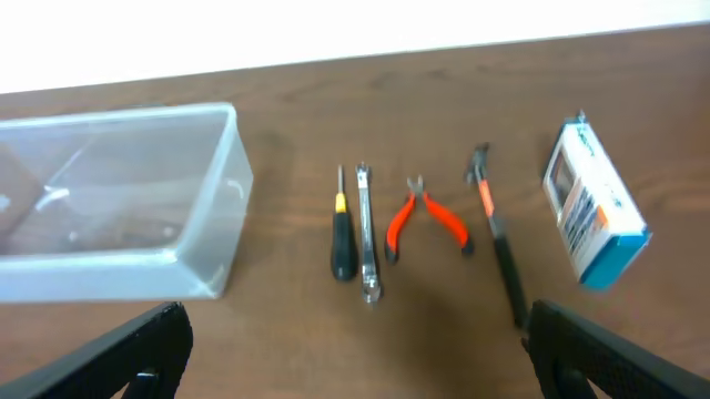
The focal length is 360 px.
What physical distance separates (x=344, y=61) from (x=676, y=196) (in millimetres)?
464

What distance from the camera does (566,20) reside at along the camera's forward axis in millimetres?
548

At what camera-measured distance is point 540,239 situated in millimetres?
342

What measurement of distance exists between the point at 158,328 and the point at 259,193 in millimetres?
350

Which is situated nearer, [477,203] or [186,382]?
[186,382]

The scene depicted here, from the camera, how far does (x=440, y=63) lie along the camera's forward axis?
0.55m

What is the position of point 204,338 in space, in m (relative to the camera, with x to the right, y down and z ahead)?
(-0.131, 0.126, 0.320)

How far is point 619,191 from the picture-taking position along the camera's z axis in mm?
279

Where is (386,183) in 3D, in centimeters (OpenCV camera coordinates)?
(4.0, -1.7, 41.0)

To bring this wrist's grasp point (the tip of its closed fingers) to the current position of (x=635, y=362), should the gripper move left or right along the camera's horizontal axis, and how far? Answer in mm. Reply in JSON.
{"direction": "right", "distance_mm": 49}

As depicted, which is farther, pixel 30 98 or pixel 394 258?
pixel 30 98

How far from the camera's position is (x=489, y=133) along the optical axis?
0.44 meters

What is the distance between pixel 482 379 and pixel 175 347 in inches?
10.02

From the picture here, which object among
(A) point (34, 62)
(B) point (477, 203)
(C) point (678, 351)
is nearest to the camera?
(C) point (678, 351)

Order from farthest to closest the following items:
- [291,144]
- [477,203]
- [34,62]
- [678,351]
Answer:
[34,62]
[291,144]
[477,203]
[678,351]

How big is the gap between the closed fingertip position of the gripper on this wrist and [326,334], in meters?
0.23

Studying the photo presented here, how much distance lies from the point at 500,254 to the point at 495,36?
0.40 metres

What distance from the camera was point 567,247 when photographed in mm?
332

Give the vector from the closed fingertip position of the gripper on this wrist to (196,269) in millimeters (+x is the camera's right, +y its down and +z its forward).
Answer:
(-127, 24, 201)

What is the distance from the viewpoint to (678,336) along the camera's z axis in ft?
0.91

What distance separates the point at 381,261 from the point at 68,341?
11.93 inches

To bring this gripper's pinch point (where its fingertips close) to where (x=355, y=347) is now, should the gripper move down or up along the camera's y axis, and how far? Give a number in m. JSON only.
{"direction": "down", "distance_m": 0.090}

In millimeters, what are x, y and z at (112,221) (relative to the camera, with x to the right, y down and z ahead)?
(-283, 27, 422)

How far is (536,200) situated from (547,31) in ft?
1.14

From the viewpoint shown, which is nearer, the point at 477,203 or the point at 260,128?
the point at 477,203

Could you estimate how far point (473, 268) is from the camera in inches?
13.03

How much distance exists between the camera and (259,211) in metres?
0.41
